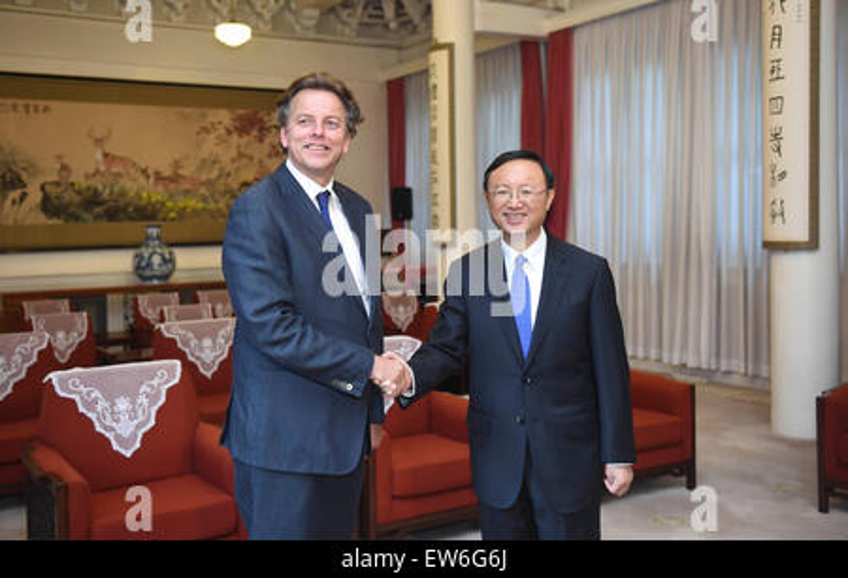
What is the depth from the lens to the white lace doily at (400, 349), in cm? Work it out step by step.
Edges: (383, 338), (416, 351)
Real size across the line of sight ≈ 19.4 cm
Apparent size = √((416 − 383)² + (351 − 338)²) = 35 px
Focal length ≈ 840 px
Depth = focal length × real size ÷ apparent size = 840 × 19.4 ÷ 35 = 465.6 cm
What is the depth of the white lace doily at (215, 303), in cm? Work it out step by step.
Edges: (198, 301), (230, 301)
Real size across the line of sight ≈ 32.1 cm
Apparent size = 230 − 198 = 32 px
Depth = focal length × real size ÷ apparent size = 840 × 32.1 ÷ 32 = 842.6 cm
